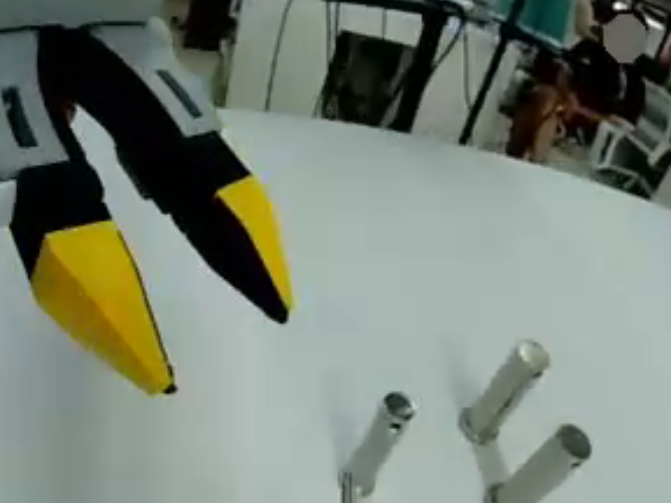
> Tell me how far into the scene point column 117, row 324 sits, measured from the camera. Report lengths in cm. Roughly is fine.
11 centimetres
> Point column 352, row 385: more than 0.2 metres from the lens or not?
yes
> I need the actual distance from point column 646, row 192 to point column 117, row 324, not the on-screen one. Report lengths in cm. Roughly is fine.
387 centimetres
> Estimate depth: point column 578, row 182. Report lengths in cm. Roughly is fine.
67 centimetres
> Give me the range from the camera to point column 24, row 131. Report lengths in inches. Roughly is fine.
5 inches
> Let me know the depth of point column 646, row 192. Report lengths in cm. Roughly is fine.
314 centimetres
